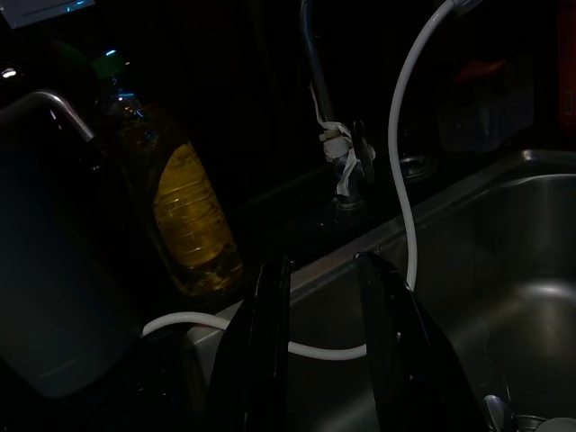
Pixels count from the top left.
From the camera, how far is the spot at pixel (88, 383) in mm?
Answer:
Approximately 332 millimetres.
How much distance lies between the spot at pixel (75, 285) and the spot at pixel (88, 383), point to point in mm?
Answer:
Approximately 94 millimetres.
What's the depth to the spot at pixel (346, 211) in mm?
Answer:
Approximately 495 millimetres.
